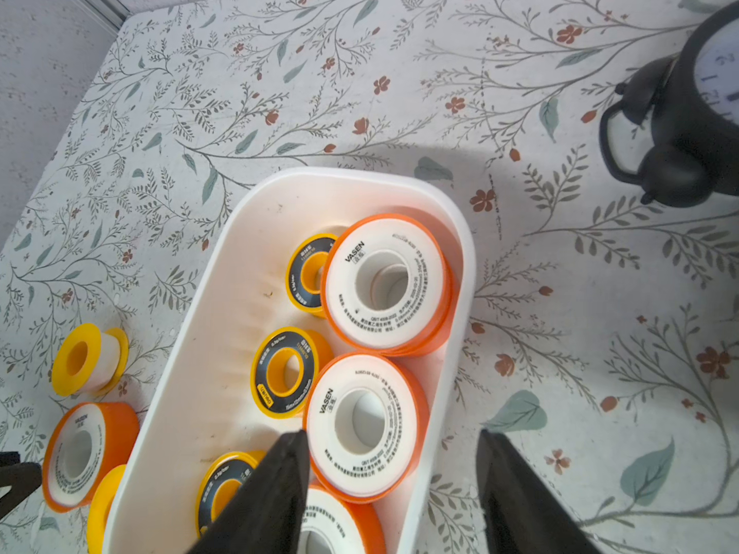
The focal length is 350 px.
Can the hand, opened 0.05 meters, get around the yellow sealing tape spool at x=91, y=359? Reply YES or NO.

NO

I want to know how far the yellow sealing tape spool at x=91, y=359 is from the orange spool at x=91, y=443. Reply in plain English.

It's about 0.063 meters.

